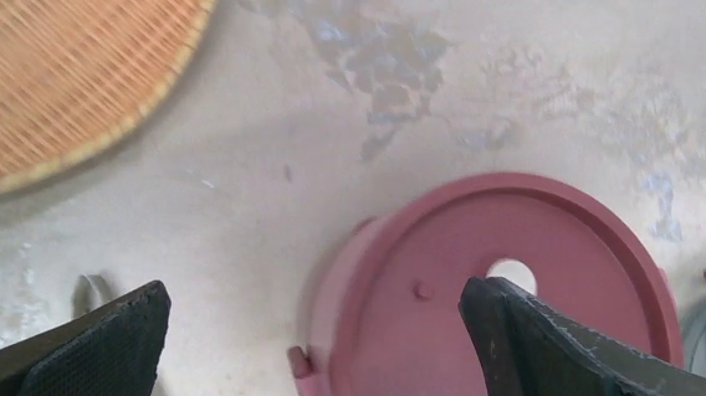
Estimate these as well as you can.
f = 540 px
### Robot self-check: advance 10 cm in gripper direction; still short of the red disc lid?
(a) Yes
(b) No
(b) No

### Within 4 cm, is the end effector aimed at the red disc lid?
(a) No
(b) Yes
(a) No

